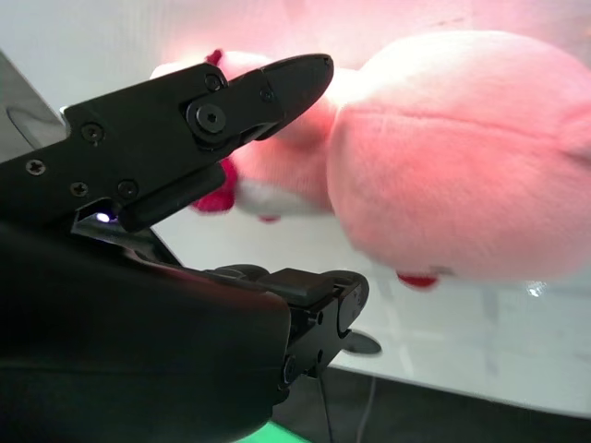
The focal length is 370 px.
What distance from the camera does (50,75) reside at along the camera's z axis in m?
0.290

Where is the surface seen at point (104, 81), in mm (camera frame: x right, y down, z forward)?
(-146, -108, 272)

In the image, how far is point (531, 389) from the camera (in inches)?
14.65

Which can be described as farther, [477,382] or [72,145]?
[477,382]

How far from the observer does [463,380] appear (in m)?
0.408

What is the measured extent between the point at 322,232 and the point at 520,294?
0.165 meters

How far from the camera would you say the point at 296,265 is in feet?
1.179

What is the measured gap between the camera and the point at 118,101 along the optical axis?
0.069 meters

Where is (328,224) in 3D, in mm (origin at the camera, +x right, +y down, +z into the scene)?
(25, 0, 302)

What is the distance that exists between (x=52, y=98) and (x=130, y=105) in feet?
1.016

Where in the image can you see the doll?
(452, 158)

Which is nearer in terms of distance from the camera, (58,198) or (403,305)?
(58,198)

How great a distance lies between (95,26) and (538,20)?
258 mm

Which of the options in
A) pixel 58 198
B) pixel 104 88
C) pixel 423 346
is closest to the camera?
pixel 58 198

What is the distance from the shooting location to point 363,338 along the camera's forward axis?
0.416 metres

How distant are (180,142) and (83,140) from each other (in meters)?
0.018

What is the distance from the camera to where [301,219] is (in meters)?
0.308

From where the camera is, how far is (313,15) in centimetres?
18.8
